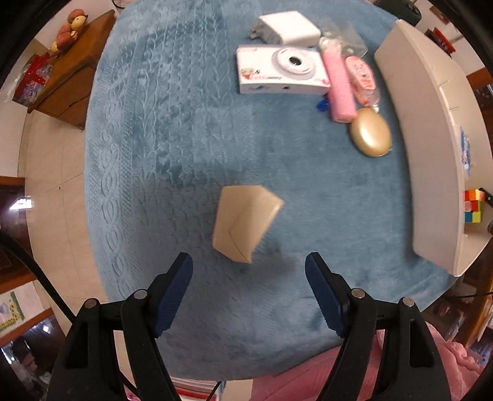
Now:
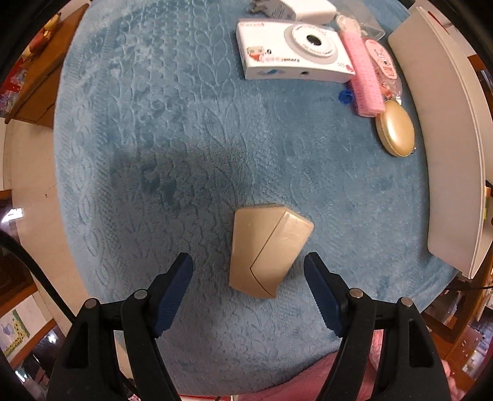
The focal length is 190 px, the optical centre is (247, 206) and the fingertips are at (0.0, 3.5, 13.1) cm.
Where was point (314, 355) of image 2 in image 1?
[293, 344]
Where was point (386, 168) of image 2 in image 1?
[360, 166]
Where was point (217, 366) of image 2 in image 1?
[199, 342]
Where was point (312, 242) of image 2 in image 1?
[287, 224]
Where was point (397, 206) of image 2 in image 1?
[374, 201]
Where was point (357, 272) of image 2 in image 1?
[331, 259]
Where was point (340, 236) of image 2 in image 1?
[314, 221]
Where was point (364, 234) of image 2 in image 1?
[339, 223]
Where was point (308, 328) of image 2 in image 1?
[285, 312]
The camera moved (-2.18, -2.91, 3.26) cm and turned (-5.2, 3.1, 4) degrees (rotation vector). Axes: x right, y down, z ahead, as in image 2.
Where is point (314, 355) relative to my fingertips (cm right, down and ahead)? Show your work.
Match in image 1: (293, 344)
Lens distortion: too large to triangulate
Estimated depth: about 15.6 cm
Right of the camera: about 7.6 cm
Down from the camera: about 16.9 cm
Offset = (right, down, depth) - fingertips = (7.6, 16.9, 15.6) - (0.0, 3.5, 13.1) = (7.6, 13.4, 2.5) cm
Would closing now pinch that exact spot? no
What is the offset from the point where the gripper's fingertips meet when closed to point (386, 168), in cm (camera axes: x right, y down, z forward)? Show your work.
Match in image 1: (360, 166)
Lens distortion: too large to triangulate
Estimated depth: about 13.7 cm
Right of the camera: about 12.7 cm
Down from the camera: about -3.5 cm
Offset = (right, down, depth) - fingertips = (12.7, -3.5, 13.7) - (0.0, 3.5, 13.1) = (12.7, -7.0, 0.6) cm
Would closing now pinch that exact spot? no
